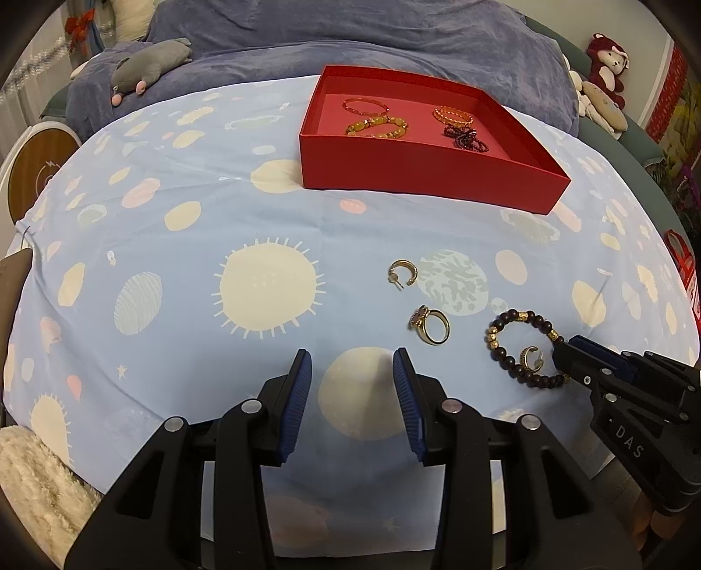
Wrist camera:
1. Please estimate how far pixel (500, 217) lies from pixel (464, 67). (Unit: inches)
40.6 inches
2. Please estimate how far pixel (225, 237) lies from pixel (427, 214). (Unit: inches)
5.9 inches
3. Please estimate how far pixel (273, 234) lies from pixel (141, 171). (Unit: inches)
8.3 inches
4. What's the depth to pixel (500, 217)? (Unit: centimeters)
20.3 centimeters
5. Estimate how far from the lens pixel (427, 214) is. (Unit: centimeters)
19.5 centimeters
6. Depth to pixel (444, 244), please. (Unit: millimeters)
182 millimeters
